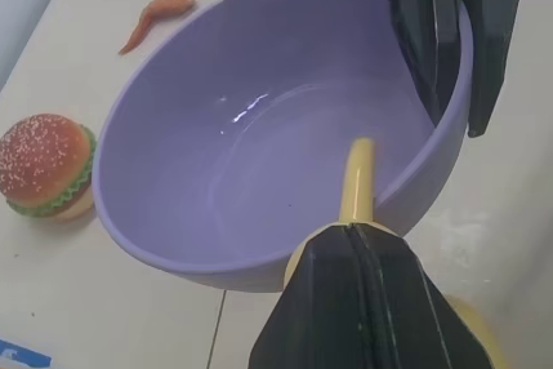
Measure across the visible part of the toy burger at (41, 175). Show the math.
Actual size ≈ 7.8 cm
Endpoints: (40, 217), (44, 114)
Apparent size = √((44 - 40)² + (217 - 114)²) = 103 px
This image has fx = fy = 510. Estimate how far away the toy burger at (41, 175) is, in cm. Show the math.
Distance from the camera = focal length · actual size / apparent size = 510 · 7.8 / 103 = 38.6 cm
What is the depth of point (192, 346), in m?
0.307
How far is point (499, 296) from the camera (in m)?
0.268
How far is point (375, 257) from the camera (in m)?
0.072
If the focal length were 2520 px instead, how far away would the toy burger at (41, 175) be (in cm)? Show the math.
Distance from the camera = focal length · actual size / apparent size = 2520 · 7.8 / 103 = 190.8 cm
